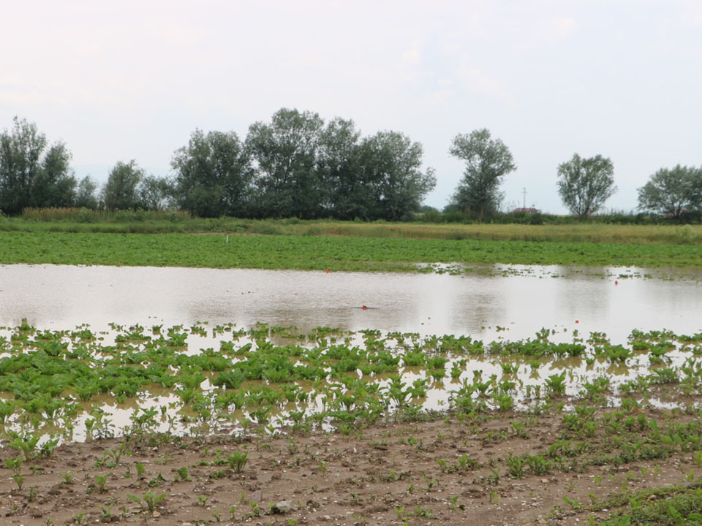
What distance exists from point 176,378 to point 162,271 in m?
17.8

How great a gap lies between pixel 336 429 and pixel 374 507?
2.28m

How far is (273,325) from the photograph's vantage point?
14.9 m

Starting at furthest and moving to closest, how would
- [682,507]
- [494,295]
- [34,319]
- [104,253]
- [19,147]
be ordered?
[19,147] > [104,253] > [494,295] > [34,319] > [682,507]

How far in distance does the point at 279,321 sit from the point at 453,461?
9039mm

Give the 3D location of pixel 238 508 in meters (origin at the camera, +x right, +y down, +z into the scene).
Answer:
(-0.89, 1.95, 5.59)

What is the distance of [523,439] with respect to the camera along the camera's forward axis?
7467 millimetres

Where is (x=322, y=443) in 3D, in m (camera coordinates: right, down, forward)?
(-0.30, 1.87, 7.33)

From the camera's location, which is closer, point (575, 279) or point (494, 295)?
point (494, 295)

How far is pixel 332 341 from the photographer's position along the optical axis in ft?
42.0

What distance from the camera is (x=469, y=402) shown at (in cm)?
857

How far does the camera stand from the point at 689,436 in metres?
7.34

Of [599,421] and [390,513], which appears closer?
[390,513]

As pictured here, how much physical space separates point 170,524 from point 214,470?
1.11 meters

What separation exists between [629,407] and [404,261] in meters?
24.8

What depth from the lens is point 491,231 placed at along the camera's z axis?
5536 cm

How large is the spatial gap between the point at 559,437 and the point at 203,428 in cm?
384

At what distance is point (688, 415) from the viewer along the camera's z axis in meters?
8.56

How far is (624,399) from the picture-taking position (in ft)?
29.7

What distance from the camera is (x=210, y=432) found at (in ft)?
25.4

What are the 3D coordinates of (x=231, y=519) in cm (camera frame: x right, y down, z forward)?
(-91, 195, 538)

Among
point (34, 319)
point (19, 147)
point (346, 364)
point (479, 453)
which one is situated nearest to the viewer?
point (479, 453)

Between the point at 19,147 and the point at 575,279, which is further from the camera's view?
the point at 19,147
